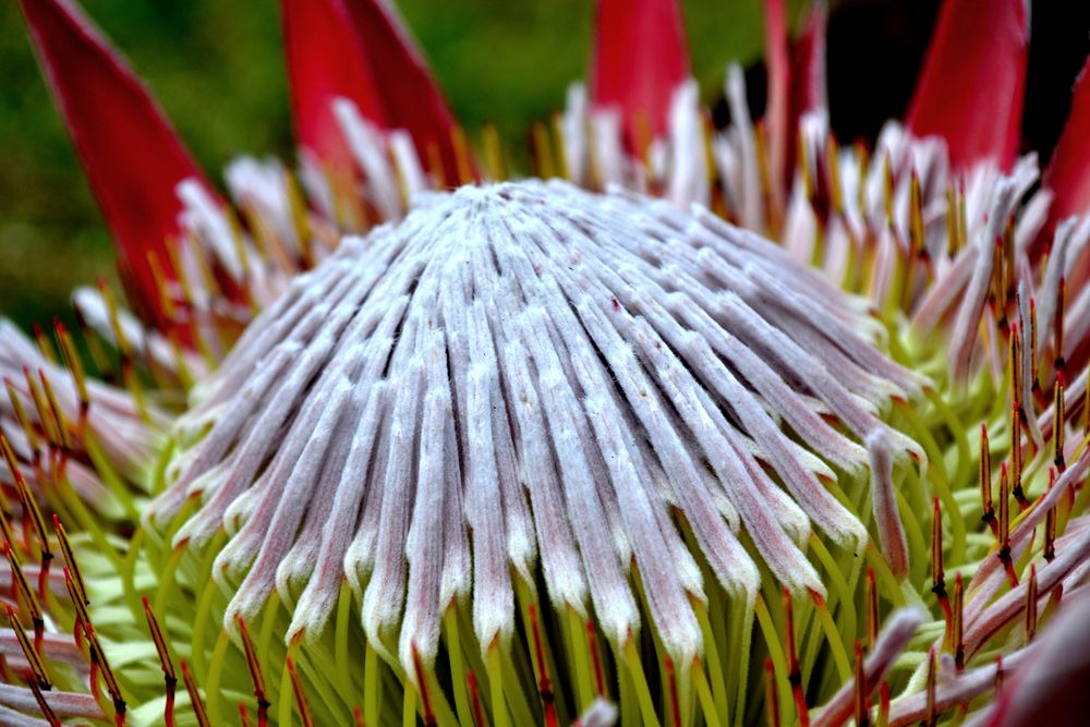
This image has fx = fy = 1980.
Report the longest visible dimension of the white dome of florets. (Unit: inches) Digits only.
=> 2.8
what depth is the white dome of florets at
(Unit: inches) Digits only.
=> 7.3
